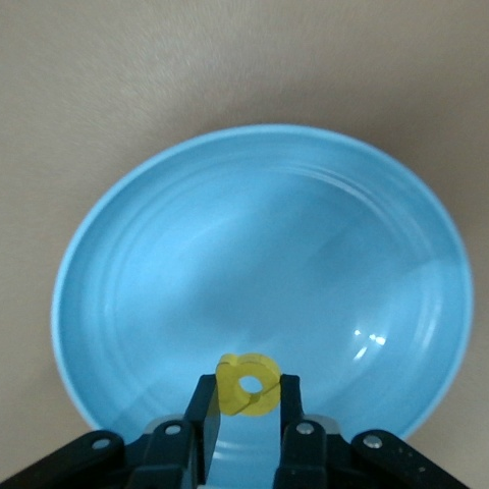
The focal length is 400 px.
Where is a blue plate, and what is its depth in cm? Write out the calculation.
Position in the image: (286, 243)
Edge pixels: (56, 284), (469, 280)
Size in the image = sqrt((469 - 56)^2 + (284 - 280)^2) = 413 px
Physical size ≈ 18.5 cm
Depth = focal length * physical size / size in the image = 400 * 18.5 / 413 = 17.9 cm
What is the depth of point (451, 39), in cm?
17.5
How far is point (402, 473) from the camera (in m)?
0.095
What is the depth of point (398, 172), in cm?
16.4
